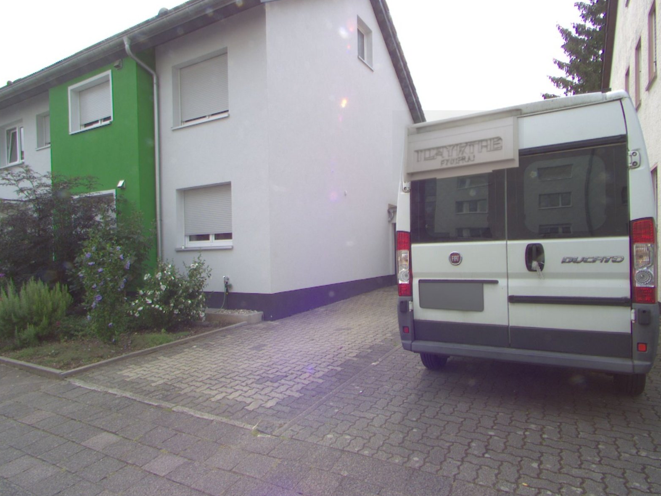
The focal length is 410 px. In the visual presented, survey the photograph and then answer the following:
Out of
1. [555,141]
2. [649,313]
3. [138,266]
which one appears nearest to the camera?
[649,313]

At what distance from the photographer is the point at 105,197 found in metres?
9.38

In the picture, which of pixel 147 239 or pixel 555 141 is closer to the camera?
pixel 555 141

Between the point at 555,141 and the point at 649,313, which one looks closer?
the point at 649,313

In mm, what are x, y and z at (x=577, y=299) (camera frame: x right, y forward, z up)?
(1942, 3312, -389)

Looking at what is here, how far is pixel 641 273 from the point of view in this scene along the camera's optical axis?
10.2ft

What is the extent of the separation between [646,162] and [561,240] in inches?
29.9

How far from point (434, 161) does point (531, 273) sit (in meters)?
1.28

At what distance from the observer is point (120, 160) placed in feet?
30.9

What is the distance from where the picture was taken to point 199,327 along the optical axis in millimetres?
7441

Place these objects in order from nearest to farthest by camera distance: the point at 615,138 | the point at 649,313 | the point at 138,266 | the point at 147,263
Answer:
the point at 649,313, the point at 615,138, the point at 138,266, the point at 147,263

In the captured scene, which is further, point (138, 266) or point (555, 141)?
point (138, 266)

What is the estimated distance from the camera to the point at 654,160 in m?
3.07

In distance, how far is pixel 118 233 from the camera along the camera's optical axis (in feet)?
26.0

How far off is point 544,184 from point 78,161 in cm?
1068

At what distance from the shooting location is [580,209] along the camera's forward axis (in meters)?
3.26

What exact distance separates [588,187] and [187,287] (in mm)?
6073

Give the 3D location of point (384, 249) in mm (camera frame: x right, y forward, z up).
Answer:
(1719, 13210, -62)

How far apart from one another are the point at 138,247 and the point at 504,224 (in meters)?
6.58

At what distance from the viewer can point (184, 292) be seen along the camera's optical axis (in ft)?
23.3

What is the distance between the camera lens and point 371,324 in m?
7.50

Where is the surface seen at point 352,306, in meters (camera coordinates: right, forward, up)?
(0.51, 9.72, -1.32)

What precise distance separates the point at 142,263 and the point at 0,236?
292 centimetres
